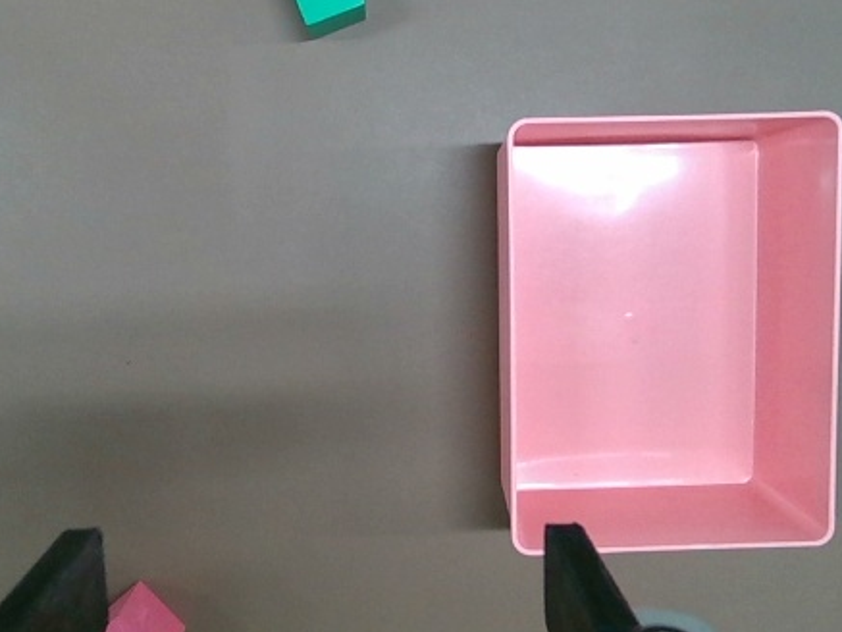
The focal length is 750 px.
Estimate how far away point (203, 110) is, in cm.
62.8
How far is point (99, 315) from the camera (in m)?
0.64
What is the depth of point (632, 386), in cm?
64.5
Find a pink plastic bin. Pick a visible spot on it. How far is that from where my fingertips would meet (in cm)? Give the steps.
Where the fingertips would meet: pixel (325, 536), depth ≈ 16.4 cm
Pink plastic bin: pixel (671, 243), depth ≈ 63.4 cm
Forward = object depth - fingertip depth = 63.4 - 16.4 = 47.0 cm
Right of the fingertips ≈ 26.4 cm
Down from the fingertips ≈ -7.8 cm
Straight-line distance = √(forward² + right² + down²) = √(47.0² + 26.4² + (-7.8)²) = 54.5 cm
